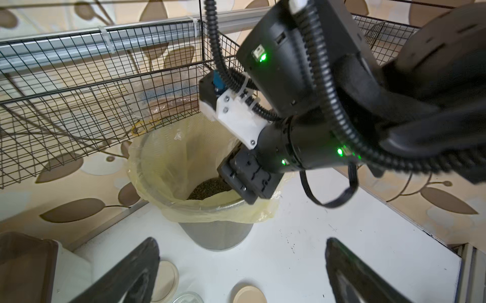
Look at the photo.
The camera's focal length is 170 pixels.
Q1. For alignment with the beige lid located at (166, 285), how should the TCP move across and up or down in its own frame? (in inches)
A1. Move 6.9in left and 13.8in down.

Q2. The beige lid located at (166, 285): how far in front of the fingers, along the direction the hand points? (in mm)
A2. Looks like 156mm.

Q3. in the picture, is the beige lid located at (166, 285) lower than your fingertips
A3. Yes.

